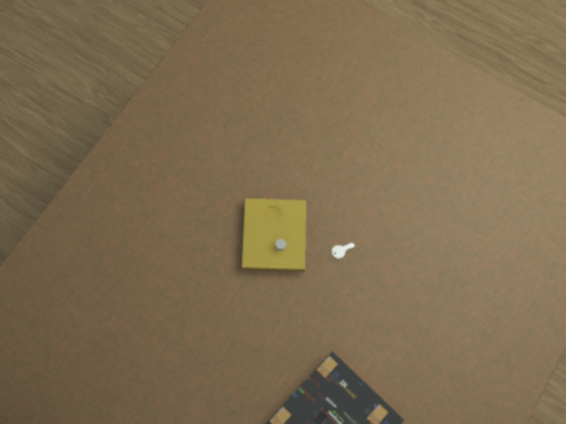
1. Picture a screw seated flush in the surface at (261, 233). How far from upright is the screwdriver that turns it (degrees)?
0 deg.
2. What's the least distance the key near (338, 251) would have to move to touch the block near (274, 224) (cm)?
4.6 cm.
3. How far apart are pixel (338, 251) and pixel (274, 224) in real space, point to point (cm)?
11.9 cm.
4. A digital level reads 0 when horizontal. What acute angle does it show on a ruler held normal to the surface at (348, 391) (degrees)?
90 deg.
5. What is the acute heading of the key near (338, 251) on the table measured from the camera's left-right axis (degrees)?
34 deg.
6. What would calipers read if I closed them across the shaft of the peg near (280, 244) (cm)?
1.7 cm.
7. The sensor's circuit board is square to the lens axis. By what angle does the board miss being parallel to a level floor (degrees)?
16 deg.
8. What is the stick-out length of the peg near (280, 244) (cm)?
1.2 cm.
